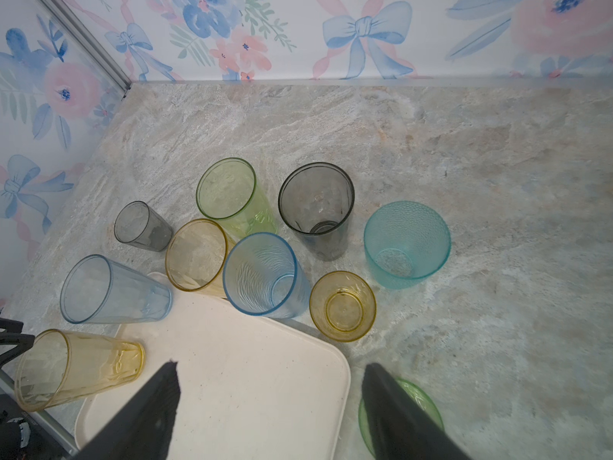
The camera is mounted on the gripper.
Between the spot at <543, 138> and the spot at <71, 32>, the greater distance from the camera belongs to the spot at <71, 32>.
Between the spot at <290, 444> and the spot at <298, 62>, the greater distance from the camera belongs to the spot at <298, 62>.
Between the spot at <109, 444> and the spot at <244, 141>, the greater distance from the camera belongs to the spot at <244, 141>.
The spot at <397, 293> is at a depth of 14.8 inches.
Taking depth into account, the spot at <397, 293> and the spot at <298, 62> are 18.4 inches apart.
